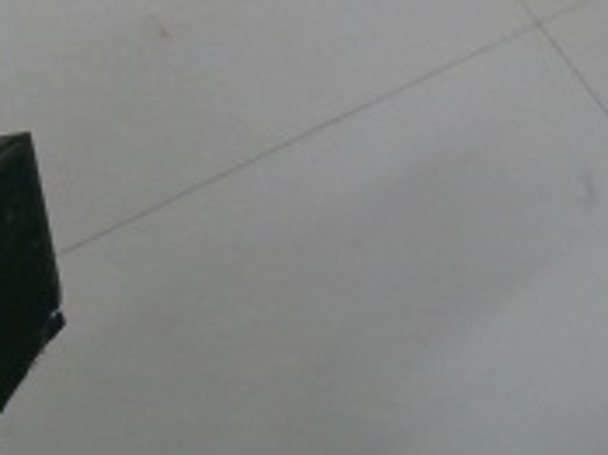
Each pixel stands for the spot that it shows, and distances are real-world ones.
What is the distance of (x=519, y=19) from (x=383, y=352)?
0.104 metres

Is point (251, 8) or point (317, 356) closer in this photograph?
point (317, 356)

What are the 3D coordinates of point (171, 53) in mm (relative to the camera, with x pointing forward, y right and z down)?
(197, -33, -45)

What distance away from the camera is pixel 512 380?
0.564 ft

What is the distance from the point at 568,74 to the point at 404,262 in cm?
7.4

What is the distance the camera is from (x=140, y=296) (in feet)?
0.569

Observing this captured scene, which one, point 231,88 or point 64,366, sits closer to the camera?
point 64,366

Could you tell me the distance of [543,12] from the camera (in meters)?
0.211

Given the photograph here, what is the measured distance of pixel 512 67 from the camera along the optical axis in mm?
203

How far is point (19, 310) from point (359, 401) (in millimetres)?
97

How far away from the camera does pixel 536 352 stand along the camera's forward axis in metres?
0.175

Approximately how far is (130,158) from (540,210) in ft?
0.336

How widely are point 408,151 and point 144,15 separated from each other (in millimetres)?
77

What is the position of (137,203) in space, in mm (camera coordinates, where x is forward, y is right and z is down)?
(182, -39, -6)

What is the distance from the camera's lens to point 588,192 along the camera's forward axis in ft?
0.626

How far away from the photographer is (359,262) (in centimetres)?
18.0

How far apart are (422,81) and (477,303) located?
6.2cm

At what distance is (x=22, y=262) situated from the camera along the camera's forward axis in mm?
86

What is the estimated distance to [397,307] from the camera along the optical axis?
176 mm

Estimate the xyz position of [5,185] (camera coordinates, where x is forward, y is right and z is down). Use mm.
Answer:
(83, -32, -4)

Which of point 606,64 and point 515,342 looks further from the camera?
point 606,64
